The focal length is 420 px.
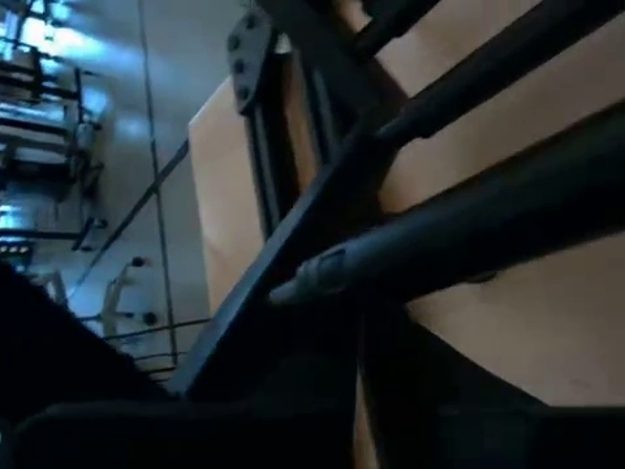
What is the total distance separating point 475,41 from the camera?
18.0 centimetres

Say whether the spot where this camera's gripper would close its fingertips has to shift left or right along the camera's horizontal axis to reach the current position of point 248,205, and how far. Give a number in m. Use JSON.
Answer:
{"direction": "left", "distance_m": 0.058}

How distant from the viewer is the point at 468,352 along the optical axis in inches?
6.97

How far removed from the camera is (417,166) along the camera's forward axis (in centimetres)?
20.2

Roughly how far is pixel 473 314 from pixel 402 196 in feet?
0.217

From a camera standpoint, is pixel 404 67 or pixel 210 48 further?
pixel 210 48

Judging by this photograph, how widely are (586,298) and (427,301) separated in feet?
0.218

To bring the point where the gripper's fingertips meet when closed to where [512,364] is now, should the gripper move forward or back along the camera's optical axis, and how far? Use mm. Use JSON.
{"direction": "forward", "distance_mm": 53}

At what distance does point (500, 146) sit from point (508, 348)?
81 mm

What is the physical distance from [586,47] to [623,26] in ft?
0.037

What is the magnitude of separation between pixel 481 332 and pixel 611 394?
0.048 m

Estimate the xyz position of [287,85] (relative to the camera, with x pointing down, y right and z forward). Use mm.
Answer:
(-97, -17, 274)

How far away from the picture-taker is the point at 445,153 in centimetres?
19.0

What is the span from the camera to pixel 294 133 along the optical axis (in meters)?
0.266

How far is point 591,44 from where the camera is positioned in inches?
5.71

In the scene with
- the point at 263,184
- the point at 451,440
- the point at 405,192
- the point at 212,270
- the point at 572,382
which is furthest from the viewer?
the point at 212,270

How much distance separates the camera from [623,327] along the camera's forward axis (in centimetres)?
13.5

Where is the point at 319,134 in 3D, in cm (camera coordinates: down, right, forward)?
(-5.3, 0.4, 22.4)

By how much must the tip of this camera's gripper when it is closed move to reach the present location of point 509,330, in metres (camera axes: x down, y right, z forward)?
(0.017, 0.066, 0.054)

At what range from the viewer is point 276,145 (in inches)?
10.60

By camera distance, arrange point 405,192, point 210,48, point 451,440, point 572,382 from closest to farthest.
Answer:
point 451,440
point 572,382
point 405,192
point 210,48

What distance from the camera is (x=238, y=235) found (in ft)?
1.033

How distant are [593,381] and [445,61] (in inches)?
5.62

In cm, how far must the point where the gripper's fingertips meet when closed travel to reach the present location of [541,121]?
11.0

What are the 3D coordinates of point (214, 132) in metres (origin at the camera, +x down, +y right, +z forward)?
(-0.085, -0.082, 0.353)

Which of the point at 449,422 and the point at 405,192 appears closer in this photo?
the point at 449,422
